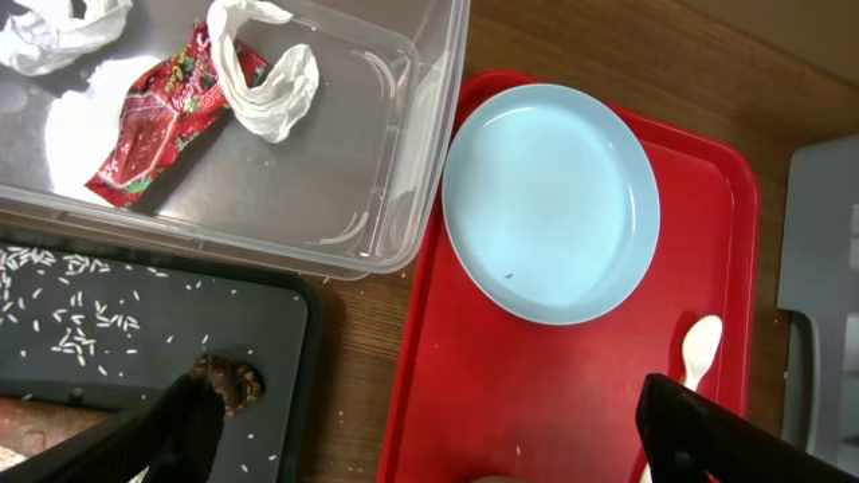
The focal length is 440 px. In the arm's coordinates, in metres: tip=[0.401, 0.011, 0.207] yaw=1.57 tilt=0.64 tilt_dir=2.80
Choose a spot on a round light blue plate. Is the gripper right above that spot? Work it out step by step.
Round light blue plate: pixel (550, 195)
Where the gripper would land: (353, 332)
Gap right in the image ≈ 0.152 m
Gap up in the image ≈ 0.106 m
Image right, in the arm's axes = (cos(yaw), sin(yaw)) = (cos(1.57), sin(1.57)) = (0.001, 1.000)
Image up, in the arm's axes = (-sin(yaw), cos(yaw)) = (-1.000, 0.001)
Move = gap right × image right + gap up × image up = 0.152 × (0.001, 1.000) + 0.106 × (-1.000, 0.001) = (-0.106, 0.152) m
New position = tip + move = (0.401, 0.011) + (-0.106, 0.152) = (0.295, 0.163) m
Distance to move = √((-0.106)² + 0.152²) = 0.185 m
Lined up (within 0.02 m)? 0.185 ≥ 0.02, so no
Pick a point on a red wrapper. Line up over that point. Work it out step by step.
Red wrapper: pixel (175, 105)
Where the gripper would land: (353, 332)
Gap right in the image ≈ -0.117 m
Gap up in the image ≈ 0.142 m
Image right, in the arm's axes = (cos(yaw), sin(yaw)) = (cos(1.57), sin(1.57)) = (0.001, 1.000)
Image up, in the arm's axes = (-sin(yaw), cos(yaw)) = (-1.000, 0.001)
Move = gap right × image right + gap up × image up = -0.117 × (0.001, 1.000) + 0.142 × (-1.000, 0.001) = (-0.142, -0.117) m
New position = tip + move = (0.401, 0.011) + (-0.142, -0.117) = (0.259, -0.106) m
Distance to move = √((-0.142)² + (-0.117)²) = 0.184 m
Lined up before moving (within 0.02 m)? 0.184 ≥ 0.02, so no
